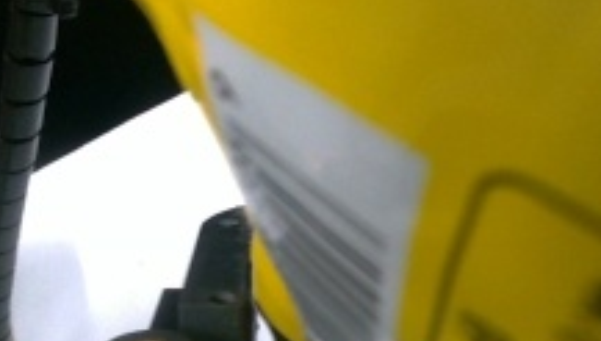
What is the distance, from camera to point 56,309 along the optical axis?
28.9 cm

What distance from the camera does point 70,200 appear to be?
35.3 centimetres

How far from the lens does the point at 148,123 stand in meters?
0.39

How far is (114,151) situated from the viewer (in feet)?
1.24
